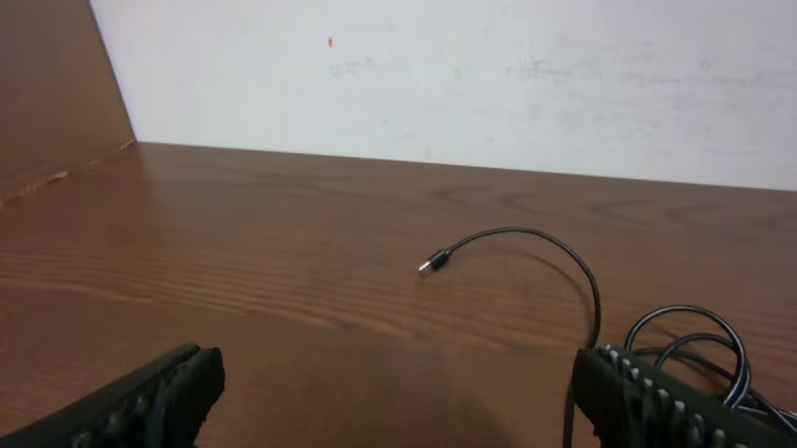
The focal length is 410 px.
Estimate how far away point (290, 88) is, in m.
0.59
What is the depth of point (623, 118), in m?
0.55
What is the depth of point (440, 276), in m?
0.39
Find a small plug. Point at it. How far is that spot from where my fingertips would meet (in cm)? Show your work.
Where the fingertips would meet: at (397, 367), depth ≈ 9.5 cm
Small plug: at (436, 261), depth ≈ 39.4 cm
Ahead = object depth − fingertip depth = 39.4 − 9.5 = 29.9 cm
Right of the fingertips ≈ 3.5 cm
Down from the fingertips ≈ 0.3 cm
Total distance = √(ahead² + right² + down²) = √(29.9² + 3.5² + 0.3²) = 30.1 cm
